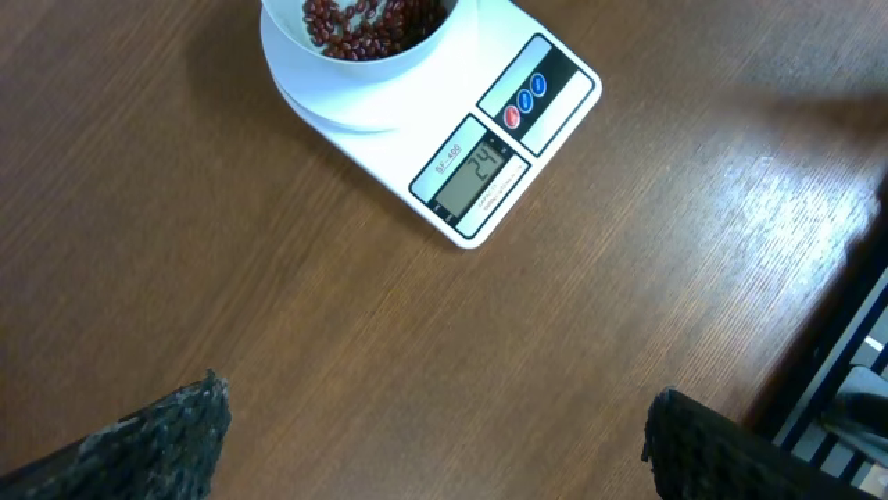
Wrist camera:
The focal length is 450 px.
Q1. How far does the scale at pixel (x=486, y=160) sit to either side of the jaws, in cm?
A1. right 2.8 cm

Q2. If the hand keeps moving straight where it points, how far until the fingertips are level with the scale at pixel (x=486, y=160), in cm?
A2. 23.1 cm

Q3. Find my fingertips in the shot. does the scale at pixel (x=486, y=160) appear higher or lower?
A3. higher

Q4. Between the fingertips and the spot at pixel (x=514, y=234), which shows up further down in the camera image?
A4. the fingertips

